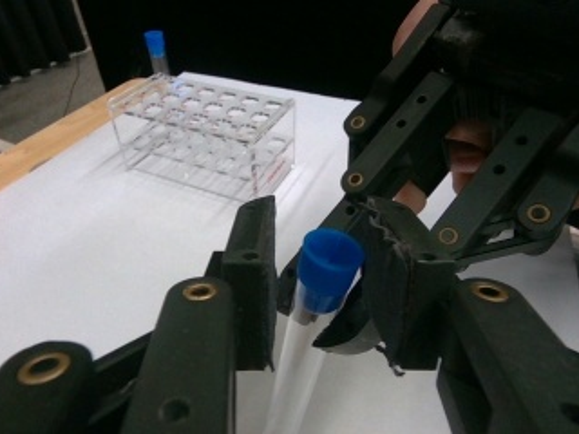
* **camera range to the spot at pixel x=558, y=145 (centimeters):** 11.3
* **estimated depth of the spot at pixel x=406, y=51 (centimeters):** 14.2
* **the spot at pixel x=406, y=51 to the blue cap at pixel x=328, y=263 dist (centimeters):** 8.7
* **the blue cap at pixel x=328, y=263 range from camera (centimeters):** 10.5
